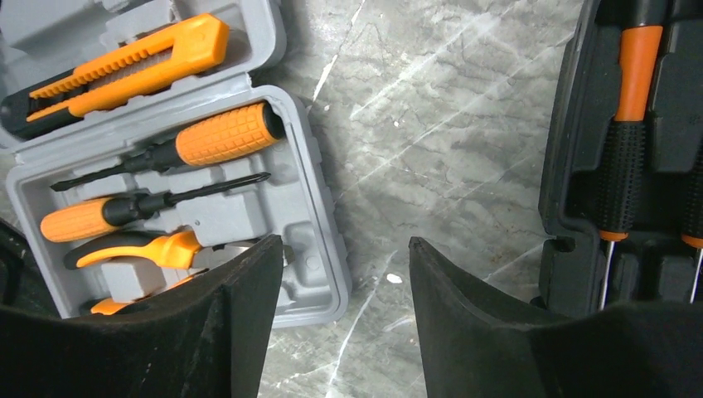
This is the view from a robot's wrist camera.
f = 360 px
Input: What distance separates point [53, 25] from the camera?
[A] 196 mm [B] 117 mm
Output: A
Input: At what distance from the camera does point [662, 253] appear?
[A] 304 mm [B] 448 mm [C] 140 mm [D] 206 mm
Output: C
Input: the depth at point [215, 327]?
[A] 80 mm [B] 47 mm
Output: A
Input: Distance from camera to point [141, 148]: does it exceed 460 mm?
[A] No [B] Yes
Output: A
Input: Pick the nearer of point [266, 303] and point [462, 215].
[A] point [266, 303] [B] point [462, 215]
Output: A
